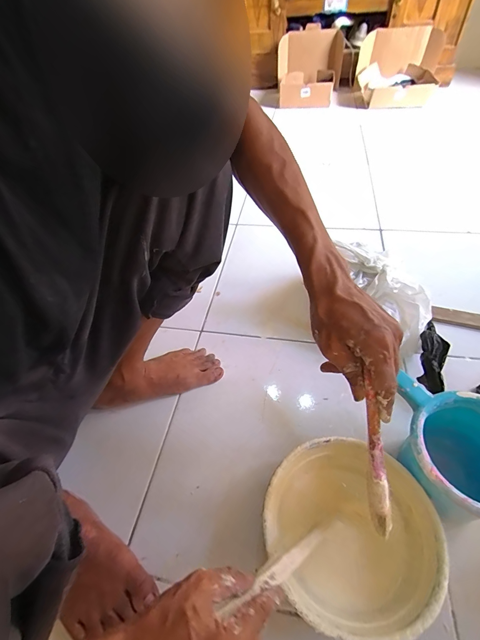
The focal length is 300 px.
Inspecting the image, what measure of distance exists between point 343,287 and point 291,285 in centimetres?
40.3

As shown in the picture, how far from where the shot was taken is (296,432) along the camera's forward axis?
505 millimetres

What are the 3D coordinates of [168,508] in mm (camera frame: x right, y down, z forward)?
(-103, 269, 436)

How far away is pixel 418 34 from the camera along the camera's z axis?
1.32 m

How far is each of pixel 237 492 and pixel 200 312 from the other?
364mm

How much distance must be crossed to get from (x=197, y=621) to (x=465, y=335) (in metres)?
0.62

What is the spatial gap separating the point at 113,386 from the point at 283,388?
291 millimetres

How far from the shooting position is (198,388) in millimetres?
560

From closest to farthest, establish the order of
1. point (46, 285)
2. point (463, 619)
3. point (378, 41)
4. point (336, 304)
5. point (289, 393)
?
1. point (46, 285)
2. point (336, 304)
3. point (463, 619)
4. point (289, 393)
5. point (378, 41)

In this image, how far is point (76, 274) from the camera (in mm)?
284

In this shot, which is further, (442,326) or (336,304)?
(442,326)

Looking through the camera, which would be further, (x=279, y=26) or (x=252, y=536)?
(x=279, y=26)

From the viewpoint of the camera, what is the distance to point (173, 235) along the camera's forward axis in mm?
329

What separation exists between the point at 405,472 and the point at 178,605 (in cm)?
30.5

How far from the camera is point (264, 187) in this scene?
1.169 feet

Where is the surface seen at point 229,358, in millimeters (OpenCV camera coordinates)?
(-20, 76, 598)

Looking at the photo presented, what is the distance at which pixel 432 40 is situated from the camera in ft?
4.50

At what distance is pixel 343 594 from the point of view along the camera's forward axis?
354mm

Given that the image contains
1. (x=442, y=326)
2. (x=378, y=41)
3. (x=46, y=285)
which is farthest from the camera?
(x=378, y=41)

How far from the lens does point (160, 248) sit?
0.33m

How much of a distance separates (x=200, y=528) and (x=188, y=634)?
0.20 metres

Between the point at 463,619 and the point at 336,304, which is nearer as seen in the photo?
the point at 336,304

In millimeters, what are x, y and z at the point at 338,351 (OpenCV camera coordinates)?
(96, 31, 296)
